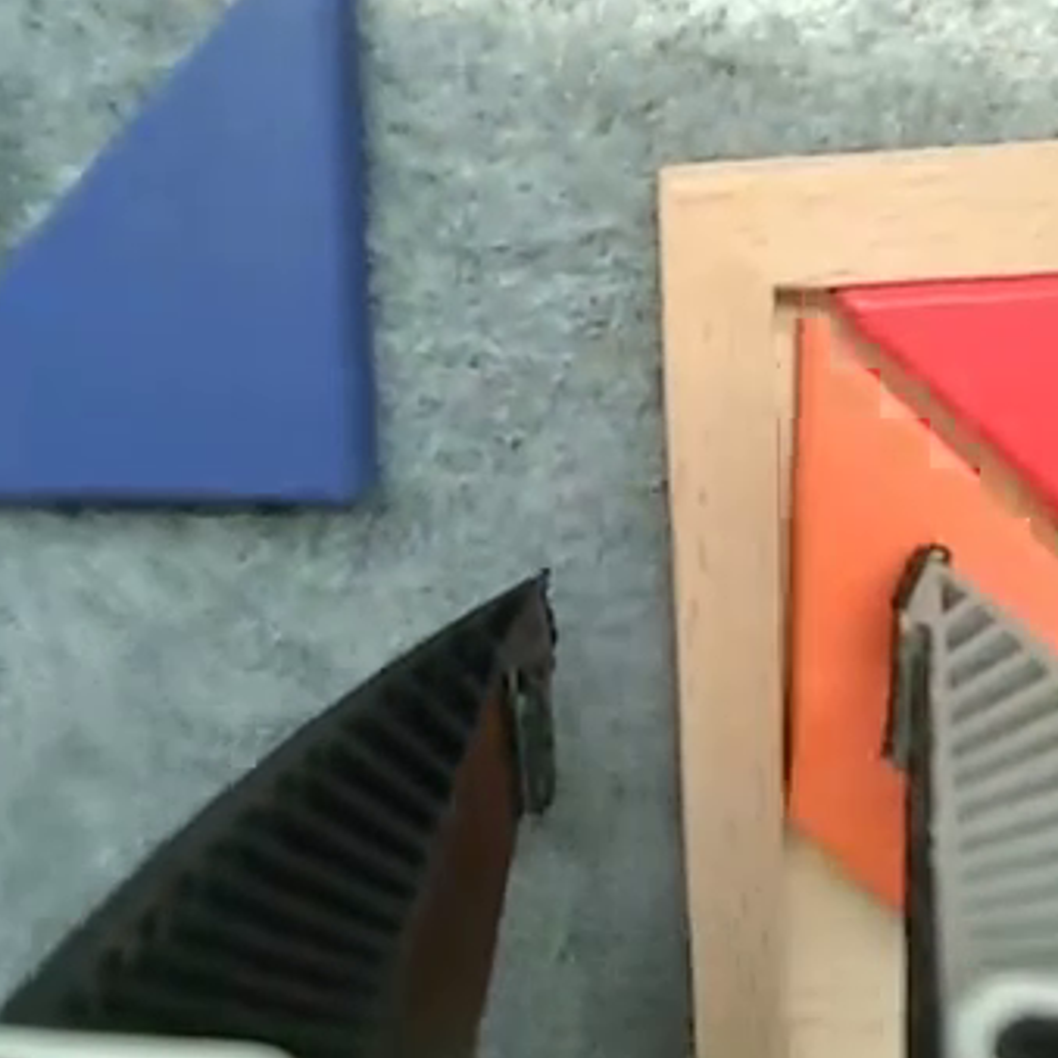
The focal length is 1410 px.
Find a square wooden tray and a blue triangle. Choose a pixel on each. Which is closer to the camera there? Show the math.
Square wooden tray: at (794, 950), depth ≈ 14.5 cm
Blue triangle: at (170, 347), depth ≈ 11.7 cm
Compare the depths: 11.7 < 14.5
Closer: blue triangle
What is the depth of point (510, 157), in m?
0.122
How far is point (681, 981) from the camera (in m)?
0.149
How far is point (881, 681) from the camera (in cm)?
12.9
